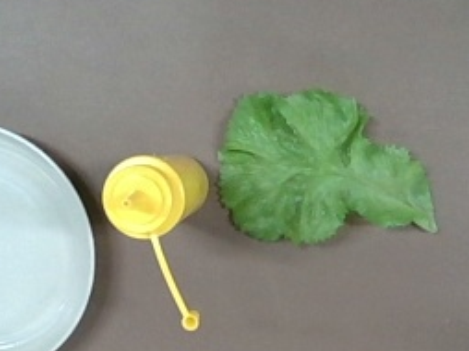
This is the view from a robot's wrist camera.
A speaker who always confuses left and right asks for 'the left one' of the yellow bottle at (152, 193) and the leaf in this picture. Which do they actually want, the leaf or the yellow bottle at (152, 193)?
A. the leaf B. the yellow bottle
A
If a cloth were dragged sideways across the view toward the left, which would be the final one it met, the leaf or the yellow bottle at (152, 193)?
A. the yellow bottle B. the leaf
A
